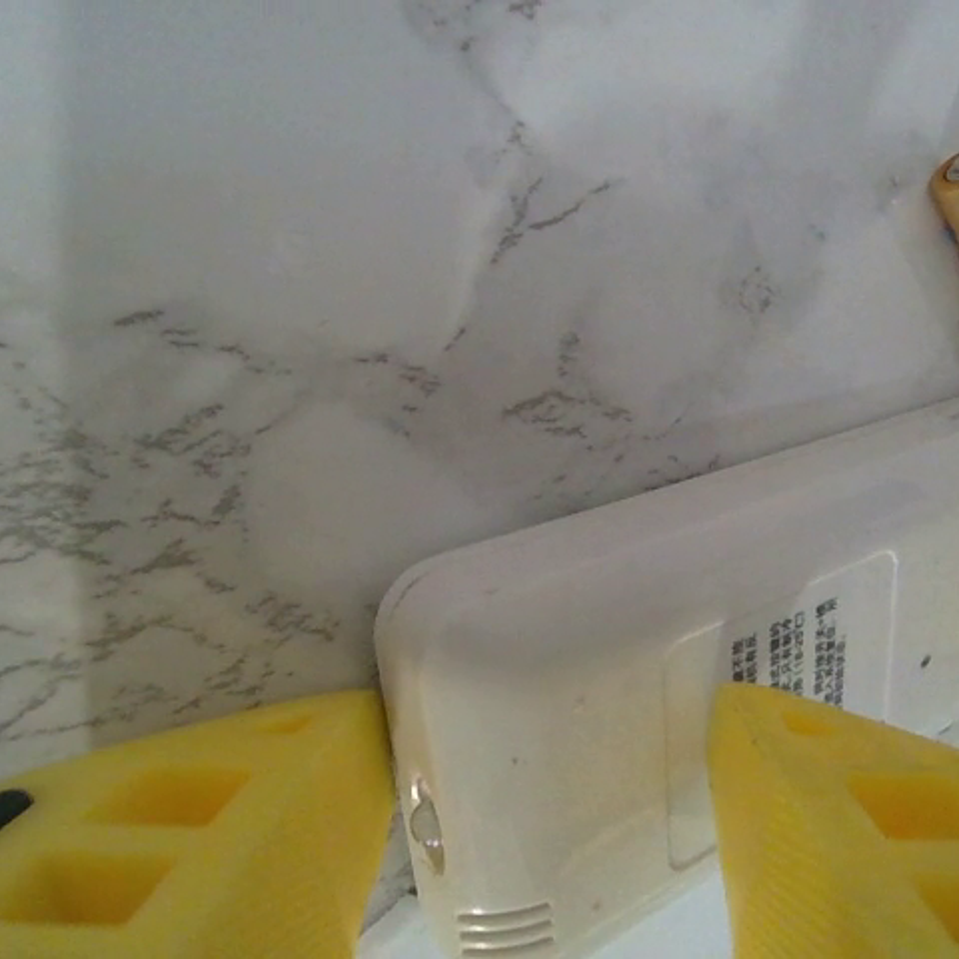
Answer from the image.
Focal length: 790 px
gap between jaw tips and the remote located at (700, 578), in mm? 26
